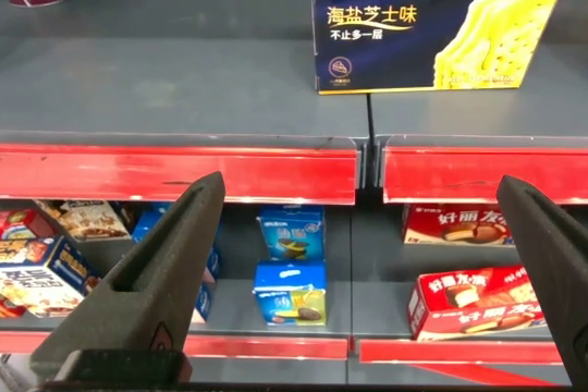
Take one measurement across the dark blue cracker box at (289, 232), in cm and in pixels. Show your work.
Real span ≈ 9.6 cm
Endpoints: (262, 232), (323, 232)
Span in the image = 323 - 262 = 61 px
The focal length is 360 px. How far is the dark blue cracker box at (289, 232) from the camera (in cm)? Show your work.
Depth = focal length · real span / span in the image = 360 · 9.6 / 61 = 56.7 cm
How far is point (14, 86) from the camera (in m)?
0.286
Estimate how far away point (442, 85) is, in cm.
26.8
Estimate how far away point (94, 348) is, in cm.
6.2
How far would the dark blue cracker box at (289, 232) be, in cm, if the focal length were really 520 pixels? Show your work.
Depth = focal length · real span / span in the image = 520 · 9.6 / 61 = 81.8 cm
